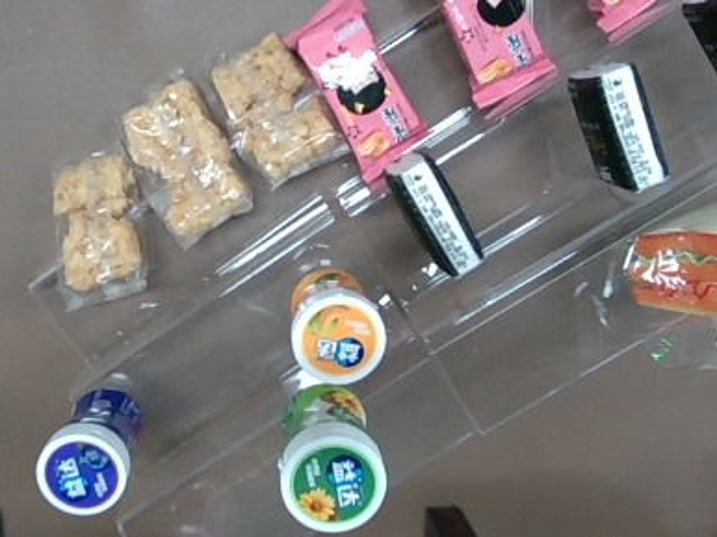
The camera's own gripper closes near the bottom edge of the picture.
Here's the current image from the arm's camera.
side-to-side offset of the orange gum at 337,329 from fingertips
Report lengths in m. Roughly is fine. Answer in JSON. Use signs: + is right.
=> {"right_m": 0.05}
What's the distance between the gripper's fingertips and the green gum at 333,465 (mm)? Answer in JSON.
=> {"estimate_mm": 224}
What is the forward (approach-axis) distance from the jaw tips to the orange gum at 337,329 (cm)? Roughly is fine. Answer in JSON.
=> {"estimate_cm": 26}
